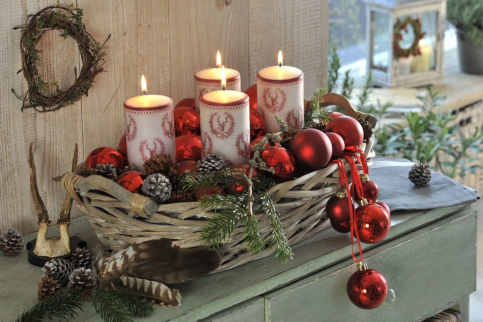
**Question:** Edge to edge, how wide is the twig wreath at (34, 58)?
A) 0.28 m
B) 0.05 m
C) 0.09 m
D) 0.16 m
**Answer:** D

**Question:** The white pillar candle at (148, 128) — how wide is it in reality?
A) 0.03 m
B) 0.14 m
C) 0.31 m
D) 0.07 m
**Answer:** D

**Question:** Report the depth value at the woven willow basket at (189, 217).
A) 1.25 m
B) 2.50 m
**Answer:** A

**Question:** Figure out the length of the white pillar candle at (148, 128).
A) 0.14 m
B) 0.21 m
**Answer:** A

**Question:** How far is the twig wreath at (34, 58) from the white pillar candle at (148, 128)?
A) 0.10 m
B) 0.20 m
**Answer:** B

